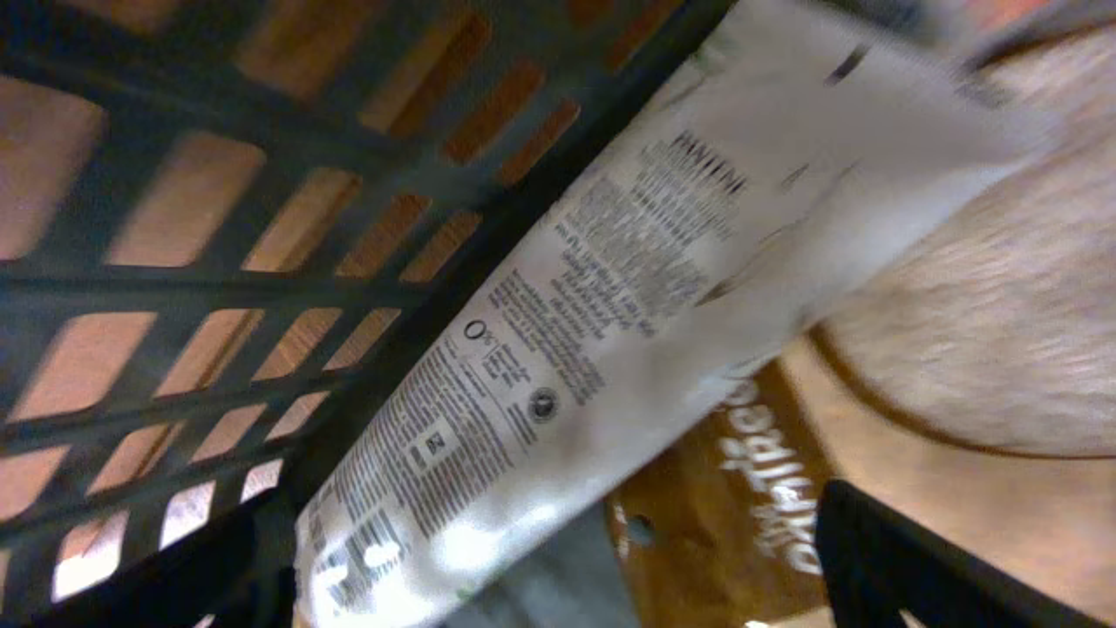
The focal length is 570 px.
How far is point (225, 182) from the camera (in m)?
0.086
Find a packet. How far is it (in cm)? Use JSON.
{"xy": [811, 145], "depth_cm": 10.4}
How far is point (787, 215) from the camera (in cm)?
10.4
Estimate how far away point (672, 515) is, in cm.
14.7
